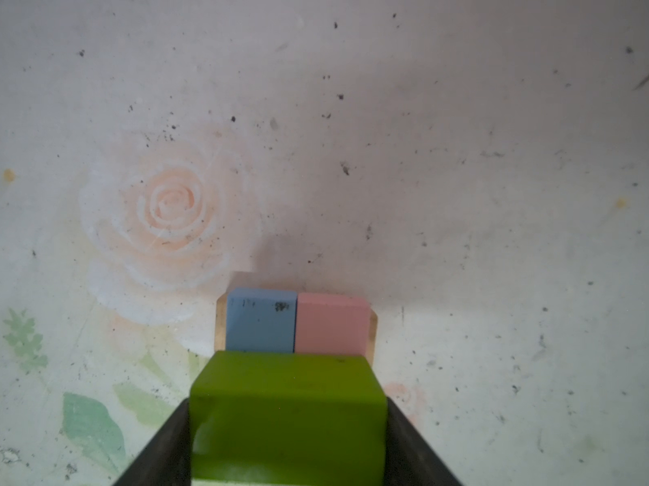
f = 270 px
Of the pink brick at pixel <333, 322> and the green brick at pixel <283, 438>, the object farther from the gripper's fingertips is the pink brick.
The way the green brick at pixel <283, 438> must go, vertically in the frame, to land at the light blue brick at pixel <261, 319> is up.
